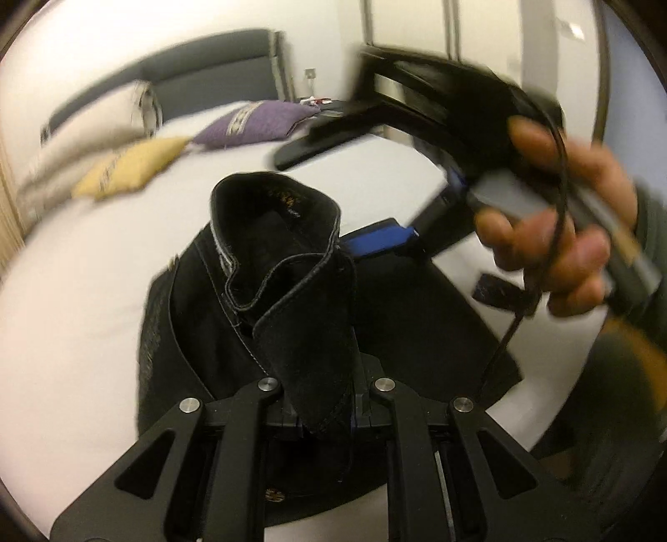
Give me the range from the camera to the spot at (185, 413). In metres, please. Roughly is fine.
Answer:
about 0.06 m
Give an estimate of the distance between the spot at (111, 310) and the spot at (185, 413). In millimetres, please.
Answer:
about 375 mm
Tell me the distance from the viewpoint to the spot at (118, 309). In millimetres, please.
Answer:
about 299 mm
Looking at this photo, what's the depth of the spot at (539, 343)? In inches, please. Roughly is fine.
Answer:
about 9 in
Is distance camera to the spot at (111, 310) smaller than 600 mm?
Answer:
yes
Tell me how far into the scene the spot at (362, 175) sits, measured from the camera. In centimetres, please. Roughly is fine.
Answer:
about 57 cm
